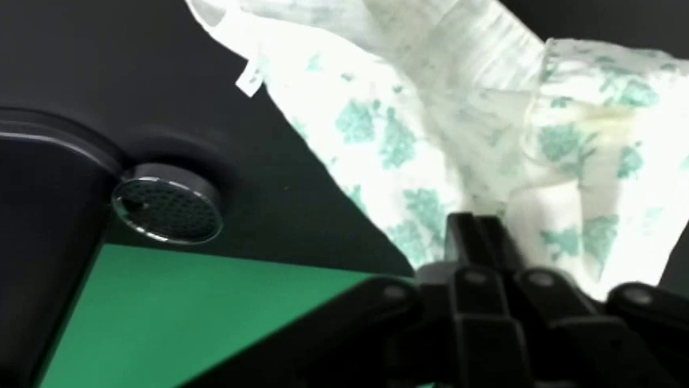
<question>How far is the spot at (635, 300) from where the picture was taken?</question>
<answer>117 mm</answer>
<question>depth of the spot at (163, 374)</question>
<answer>695 mm</answer>
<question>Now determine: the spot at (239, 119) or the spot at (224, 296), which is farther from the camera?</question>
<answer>The spot at (224, 296)</answer>
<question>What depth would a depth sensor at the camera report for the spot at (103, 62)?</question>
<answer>413 mm</answer>
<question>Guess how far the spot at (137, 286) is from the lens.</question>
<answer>747 mm</answer>
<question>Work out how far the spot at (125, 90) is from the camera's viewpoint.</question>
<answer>432 mm</answer>
